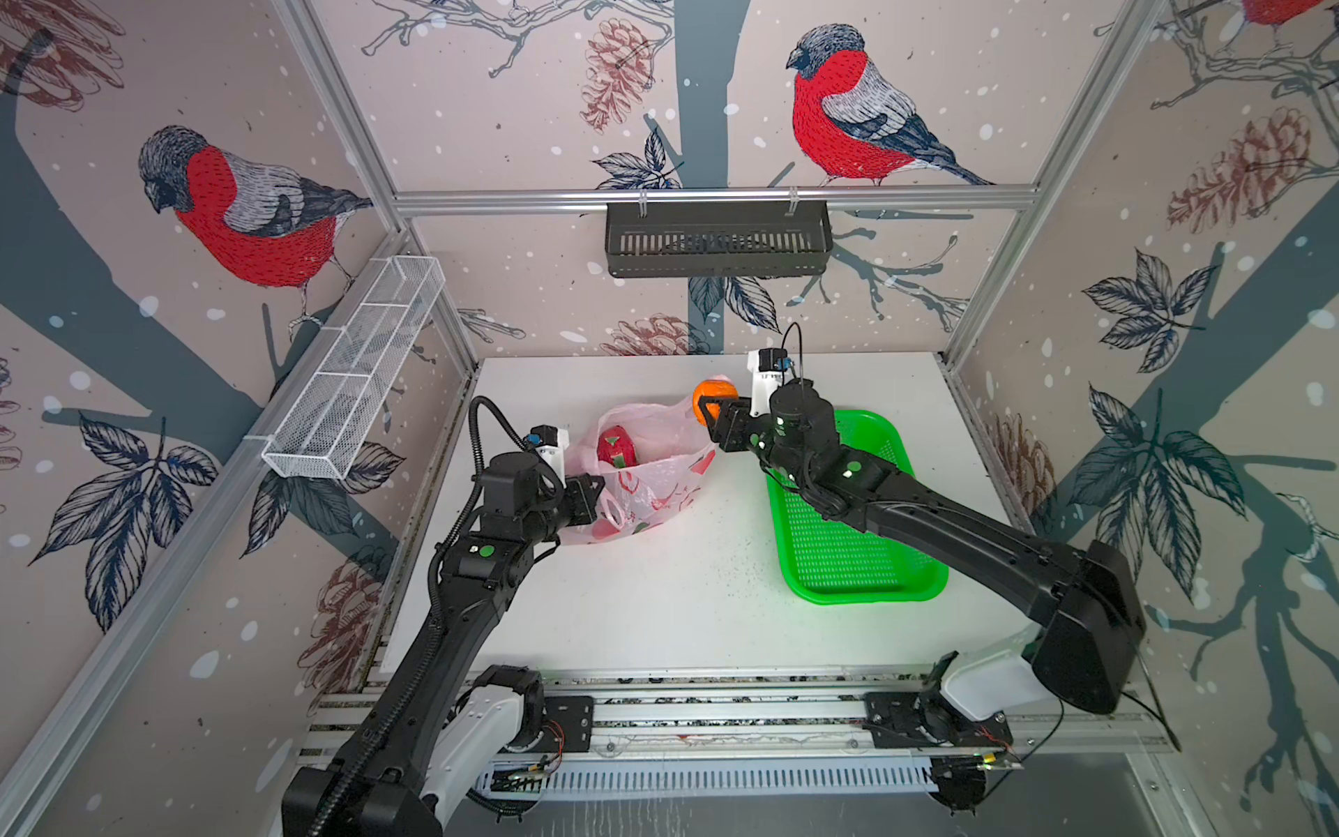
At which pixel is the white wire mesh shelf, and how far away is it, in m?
(328, 422), 0.729 m
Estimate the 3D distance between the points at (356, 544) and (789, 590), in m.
0.741
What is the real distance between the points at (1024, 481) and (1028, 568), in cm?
69.0
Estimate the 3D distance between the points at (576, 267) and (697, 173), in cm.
32.9
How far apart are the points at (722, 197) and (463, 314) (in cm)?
65.8
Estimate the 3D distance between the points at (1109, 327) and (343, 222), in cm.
126.6
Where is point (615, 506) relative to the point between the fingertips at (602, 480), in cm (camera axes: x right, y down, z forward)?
2.0, 4.1, 0.6
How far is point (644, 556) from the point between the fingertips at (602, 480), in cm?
20.0
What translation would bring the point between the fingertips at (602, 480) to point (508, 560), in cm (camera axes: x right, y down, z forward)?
-6.2, 4.9, -24.7
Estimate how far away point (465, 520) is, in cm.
59.8
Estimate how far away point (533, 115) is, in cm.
89.1
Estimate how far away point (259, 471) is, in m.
0.631
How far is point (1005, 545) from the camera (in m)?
0.469
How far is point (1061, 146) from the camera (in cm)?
88.6
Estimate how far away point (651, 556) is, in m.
0.920
